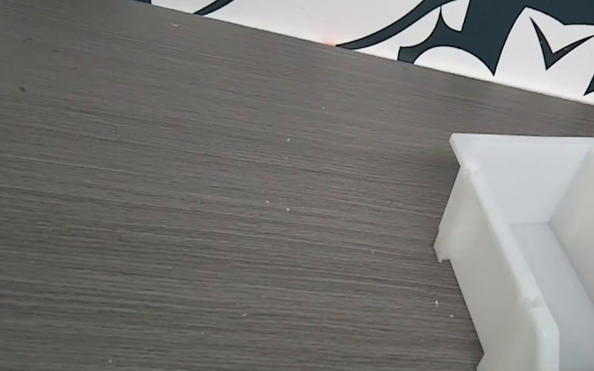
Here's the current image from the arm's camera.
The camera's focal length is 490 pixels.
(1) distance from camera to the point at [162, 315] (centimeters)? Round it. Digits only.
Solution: 30
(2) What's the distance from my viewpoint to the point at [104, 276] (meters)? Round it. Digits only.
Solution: 0.31
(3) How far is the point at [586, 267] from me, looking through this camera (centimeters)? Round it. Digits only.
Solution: 31
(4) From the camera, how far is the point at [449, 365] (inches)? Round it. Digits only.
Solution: 11
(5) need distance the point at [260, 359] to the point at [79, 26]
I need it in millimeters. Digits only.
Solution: 346
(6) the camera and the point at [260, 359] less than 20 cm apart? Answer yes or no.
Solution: no
